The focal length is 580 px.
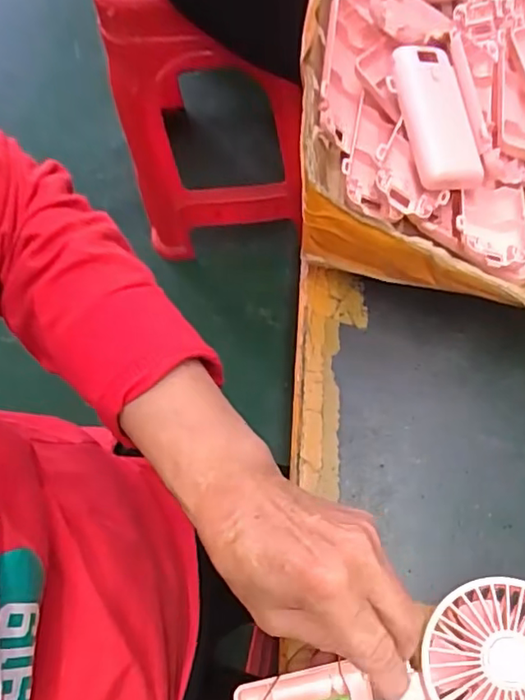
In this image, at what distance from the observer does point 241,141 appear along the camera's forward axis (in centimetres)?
141.7

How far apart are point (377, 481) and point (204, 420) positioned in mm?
121

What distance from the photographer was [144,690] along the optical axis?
0.328 metres

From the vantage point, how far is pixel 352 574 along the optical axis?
23.9 centimetres

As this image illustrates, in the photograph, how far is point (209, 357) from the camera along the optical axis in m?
0.335

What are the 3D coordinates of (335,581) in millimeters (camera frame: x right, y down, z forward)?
(32, 103, 234)

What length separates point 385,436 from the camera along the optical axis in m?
0.361

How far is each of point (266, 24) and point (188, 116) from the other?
427mm

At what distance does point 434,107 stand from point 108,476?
0.327 metres

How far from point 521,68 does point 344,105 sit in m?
0.121

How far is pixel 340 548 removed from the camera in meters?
0.248

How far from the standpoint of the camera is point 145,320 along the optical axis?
32.7cm

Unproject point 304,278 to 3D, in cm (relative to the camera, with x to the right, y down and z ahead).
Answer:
(3.5, -4.0, 42.0)

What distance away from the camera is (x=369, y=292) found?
1.345ft

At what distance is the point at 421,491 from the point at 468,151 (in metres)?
0.216

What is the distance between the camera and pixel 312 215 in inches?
14.53

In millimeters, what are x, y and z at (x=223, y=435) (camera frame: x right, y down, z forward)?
(-16, 48, 294)
